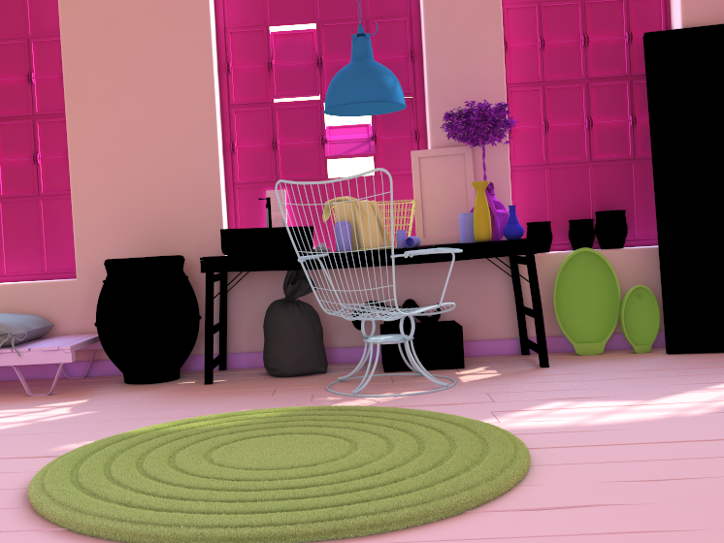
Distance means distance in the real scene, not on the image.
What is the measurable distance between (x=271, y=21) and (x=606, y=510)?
467 cm

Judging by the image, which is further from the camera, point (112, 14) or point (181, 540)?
point (112, 14)

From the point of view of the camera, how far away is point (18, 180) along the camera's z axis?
248 inches

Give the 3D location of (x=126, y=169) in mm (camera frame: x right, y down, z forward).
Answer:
(-1689, -735, 6095)

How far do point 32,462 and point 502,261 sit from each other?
3129 mm

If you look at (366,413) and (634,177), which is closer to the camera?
(366,413)

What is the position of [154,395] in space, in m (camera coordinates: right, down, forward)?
(-1.26, 0.75, 5.16)

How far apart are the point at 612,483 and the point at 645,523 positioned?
410 mm

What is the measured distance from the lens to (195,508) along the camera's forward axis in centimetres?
266

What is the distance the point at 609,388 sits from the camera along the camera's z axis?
184 inches

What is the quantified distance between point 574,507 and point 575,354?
342cm

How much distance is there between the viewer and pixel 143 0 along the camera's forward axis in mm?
6058

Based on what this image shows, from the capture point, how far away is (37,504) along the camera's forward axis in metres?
2.85

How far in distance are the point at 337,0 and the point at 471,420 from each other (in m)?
3.71

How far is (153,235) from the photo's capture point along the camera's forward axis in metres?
6.12

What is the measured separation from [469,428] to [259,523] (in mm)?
1366

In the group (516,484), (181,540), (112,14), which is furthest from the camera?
(112,14)

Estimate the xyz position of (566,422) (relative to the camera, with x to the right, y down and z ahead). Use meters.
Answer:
(0.91, 0.67, 3.89)

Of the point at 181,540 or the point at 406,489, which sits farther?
the point at 406,489

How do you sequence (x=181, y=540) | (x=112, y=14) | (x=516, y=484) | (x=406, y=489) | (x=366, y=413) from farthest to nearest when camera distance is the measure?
(x=112, y=14)
(x=366, y=413)
(x=516, y=484)
(x=406, y=489)
(x=181, y=540)

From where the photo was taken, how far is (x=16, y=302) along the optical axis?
6.12 metres

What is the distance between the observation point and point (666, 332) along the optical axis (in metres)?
5.80

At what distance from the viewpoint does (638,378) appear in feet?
16.2
